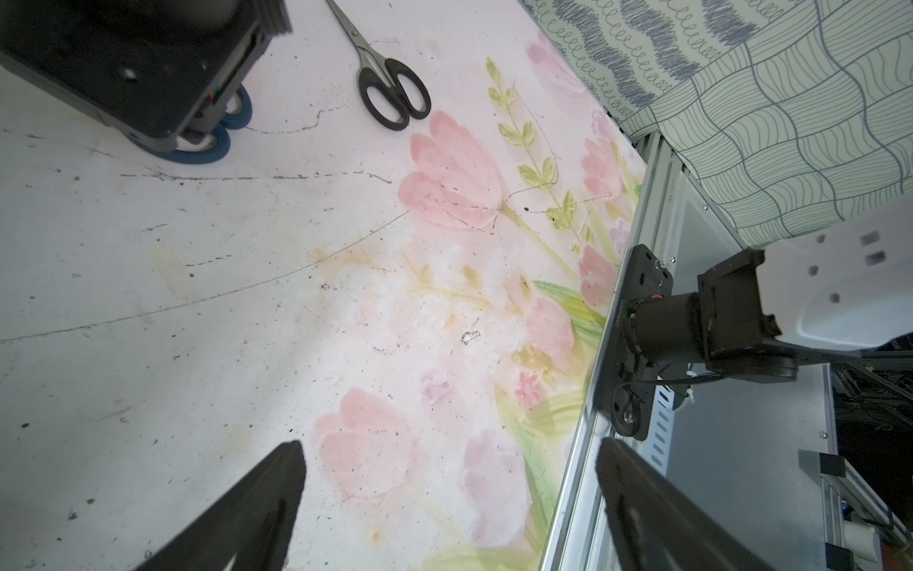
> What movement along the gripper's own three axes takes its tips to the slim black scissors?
4.9 centimetres to the left, 11.4 centimetres up, 24.0 centimetres forward
